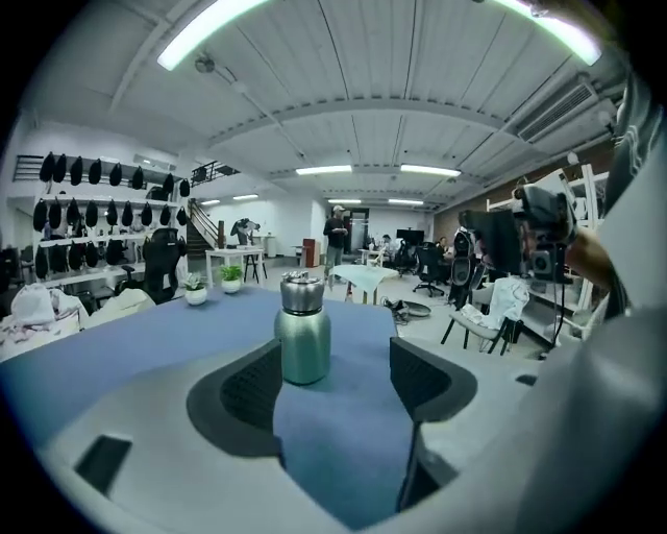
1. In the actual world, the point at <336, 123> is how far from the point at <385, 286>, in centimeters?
338.4 cm
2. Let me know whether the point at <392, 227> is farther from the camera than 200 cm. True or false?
True
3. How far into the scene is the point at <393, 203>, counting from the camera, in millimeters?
5120 mm
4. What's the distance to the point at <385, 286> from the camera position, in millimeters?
3563 mm
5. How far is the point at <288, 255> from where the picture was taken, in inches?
211.2 in
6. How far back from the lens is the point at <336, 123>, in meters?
2.030 m
